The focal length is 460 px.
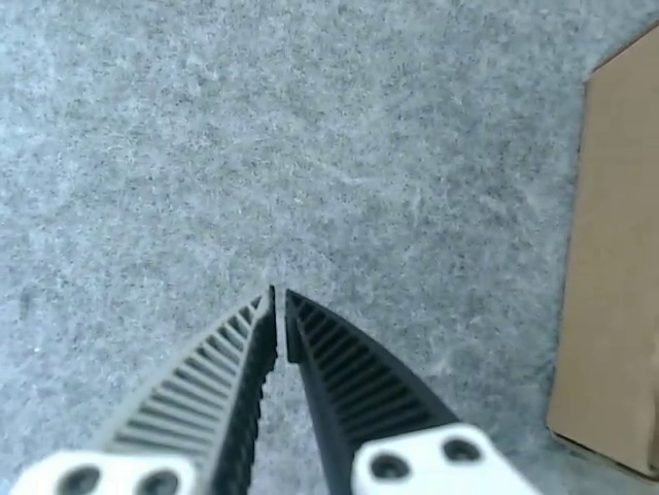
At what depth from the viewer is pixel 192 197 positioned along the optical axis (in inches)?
6.68

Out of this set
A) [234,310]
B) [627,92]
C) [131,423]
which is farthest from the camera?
[627,92]

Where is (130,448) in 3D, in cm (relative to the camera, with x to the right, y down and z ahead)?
(-3.3, 3.3, 7.7)

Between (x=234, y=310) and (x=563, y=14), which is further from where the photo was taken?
(x=563, y=14)

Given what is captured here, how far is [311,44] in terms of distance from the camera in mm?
176

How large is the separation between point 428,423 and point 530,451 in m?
0.11

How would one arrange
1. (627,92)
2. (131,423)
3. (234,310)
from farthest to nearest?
(627,92) > (234,310) > (131,423)

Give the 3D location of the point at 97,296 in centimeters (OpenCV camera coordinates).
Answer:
(-8.2, 1.6, 16.6)

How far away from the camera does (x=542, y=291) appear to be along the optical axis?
6.85 inches

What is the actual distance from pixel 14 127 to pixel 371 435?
169 millimetres

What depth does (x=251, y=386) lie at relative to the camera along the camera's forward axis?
0.10 m

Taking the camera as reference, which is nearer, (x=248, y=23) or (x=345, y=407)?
(x=345, y=407)

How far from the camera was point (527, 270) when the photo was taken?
0.17 metres

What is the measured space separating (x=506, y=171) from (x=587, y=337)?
0.07m

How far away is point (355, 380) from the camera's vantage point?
96mm

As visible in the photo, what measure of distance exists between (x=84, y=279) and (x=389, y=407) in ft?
0.42

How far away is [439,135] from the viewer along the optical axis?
0.577 feet

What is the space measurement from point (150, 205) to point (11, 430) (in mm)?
92

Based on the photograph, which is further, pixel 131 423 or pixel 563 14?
pixel 563 14

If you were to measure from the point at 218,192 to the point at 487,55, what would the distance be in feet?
0.38

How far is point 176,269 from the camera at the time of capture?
168 millimetres

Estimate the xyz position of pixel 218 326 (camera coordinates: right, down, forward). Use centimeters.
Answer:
(-2.7, 1.9, 11.5)

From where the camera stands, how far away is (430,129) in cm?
17.6
